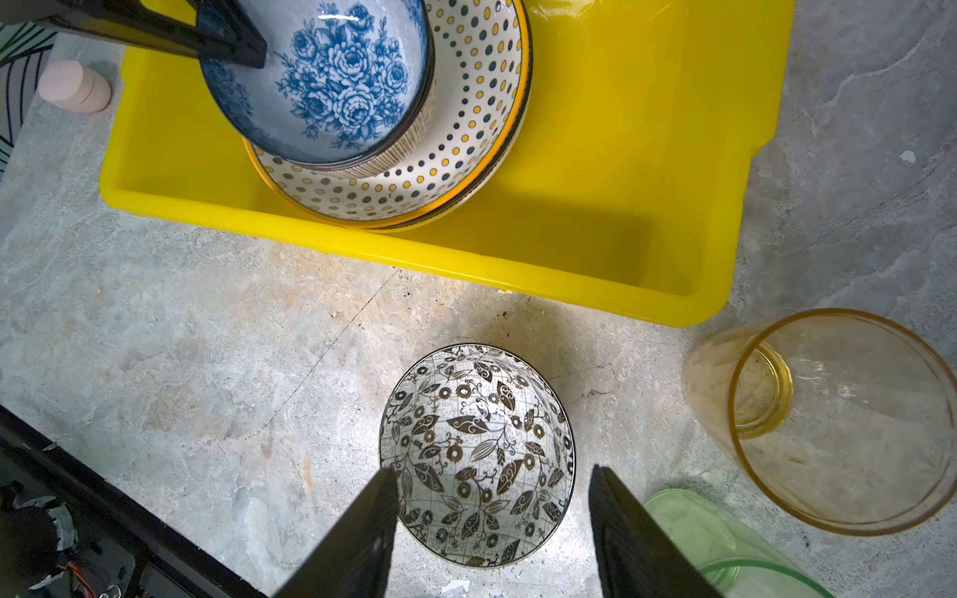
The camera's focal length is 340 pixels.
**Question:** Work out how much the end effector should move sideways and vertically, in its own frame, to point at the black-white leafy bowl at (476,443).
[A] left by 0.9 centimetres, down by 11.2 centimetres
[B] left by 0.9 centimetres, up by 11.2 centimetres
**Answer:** [A]

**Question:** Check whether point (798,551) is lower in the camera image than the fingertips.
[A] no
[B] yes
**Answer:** [B]

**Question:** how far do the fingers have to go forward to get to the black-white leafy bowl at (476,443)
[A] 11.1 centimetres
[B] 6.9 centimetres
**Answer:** [A]

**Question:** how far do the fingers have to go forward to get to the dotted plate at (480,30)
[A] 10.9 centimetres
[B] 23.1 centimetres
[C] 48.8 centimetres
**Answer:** [B]

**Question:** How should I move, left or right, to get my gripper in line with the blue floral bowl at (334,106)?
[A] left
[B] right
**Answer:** [A]

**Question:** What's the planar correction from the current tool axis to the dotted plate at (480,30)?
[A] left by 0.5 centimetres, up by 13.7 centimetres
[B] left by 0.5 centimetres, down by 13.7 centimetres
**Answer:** [A]

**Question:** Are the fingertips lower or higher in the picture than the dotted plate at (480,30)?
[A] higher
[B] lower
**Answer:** [B]

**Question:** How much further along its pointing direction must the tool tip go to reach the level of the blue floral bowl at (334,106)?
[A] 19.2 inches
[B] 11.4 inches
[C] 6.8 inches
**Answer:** [C]

